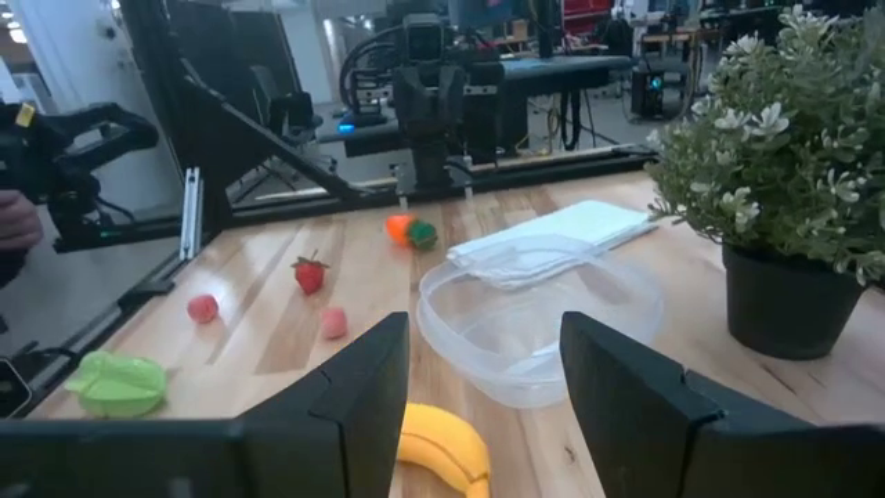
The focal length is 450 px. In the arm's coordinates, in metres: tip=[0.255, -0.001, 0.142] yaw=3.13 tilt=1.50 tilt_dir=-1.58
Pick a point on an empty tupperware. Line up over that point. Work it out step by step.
Empty tupperware: pixel (533, 332)
Where the gripper would land: below the image
Offset right in the image ≈ 0.050 m
Offset up in the image ≈ 0.227 m
Image right, in the arm's axes = (cos(yaw), sin(yaw)) = (cos(3.13), sin(3.13)) = (-1.000, 0.012)
Image up, in the arm's axes = (-sin(yaw), cos(yaw)) = (-0.012, -1.000)
Move = offset right × image right + offset up × image up = 0.050 × (-1.000, 0.012) + 0.227 × (-0.012, -1.000) = (-0.053, -0.226) m
Target = tip + move = (0.255, -0.001) + (-0.053, -0.226) = (0.202, -0.227) m
Length of the move = √((-0.053)² + (-0.226)²) = 0.232 m
Lined up to begin with (within 0.02 m)? 0.232 ≥ 0.02, so no
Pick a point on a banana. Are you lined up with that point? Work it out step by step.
Banana: pixel (441, 446)
Where the gripper would land: below the image
Offset right in the image ≈ -0.025 m
Offset up in the image ≈ 0.093 m
Image right, in the arm's axes = (cos(yaw), sin(yaw)) = (cos(3.13), sin(3.13)) = (-1.000, 0.012)
Image up, in the arm's axes = (-sin(yaw), cos(yaw)) = (-0.012, -1.000)
Move = offset right × image right + offset up × image up = -0.025 × (-1.000, 0.012) + 0.093 × (-0.012, -1.000) = (0.024, -0.093) m
Target = tip + move = (0.255, -0.001) + (0.024, -0.093) = (0.279, -0.094) m
Length of the move = √(0.024² + (-0.093)²) = 0.096 m
Lined up (within 0.02 m)? 0.096 ≥ 0.02, so no
